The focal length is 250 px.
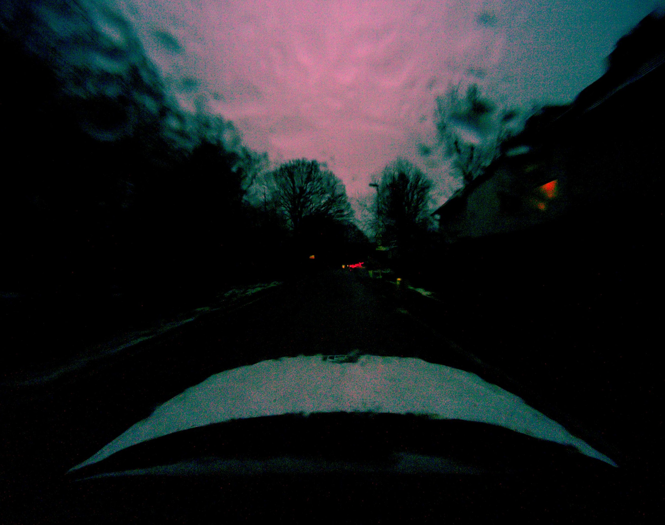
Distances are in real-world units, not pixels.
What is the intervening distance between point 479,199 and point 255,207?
16763 millimetres

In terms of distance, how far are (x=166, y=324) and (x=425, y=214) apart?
22.2 meters

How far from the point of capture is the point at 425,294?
1048 cm

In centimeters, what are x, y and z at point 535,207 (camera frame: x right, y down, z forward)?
(1016, -273, 1277)

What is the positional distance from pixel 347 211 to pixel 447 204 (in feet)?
88.3

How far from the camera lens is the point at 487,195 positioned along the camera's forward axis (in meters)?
13.4

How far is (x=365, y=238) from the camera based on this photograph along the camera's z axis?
20.2m

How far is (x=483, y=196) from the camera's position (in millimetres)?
13385

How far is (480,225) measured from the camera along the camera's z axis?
1329 cm

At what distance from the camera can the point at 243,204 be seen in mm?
16065

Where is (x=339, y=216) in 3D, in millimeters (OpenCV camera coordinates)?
(405, -6453, 36454)

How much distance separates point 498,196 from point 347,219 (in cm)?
3007

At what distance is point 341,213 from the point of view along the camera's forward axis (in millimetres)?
36394

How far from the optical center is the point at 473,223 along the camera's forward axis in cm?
1330

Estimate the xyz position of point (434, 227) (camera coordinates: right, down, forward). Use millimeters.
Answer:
(9555, -3230, 24424)

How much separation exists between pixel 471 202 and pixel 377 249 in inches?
317

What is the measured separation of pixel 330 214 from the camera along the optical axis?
122ft
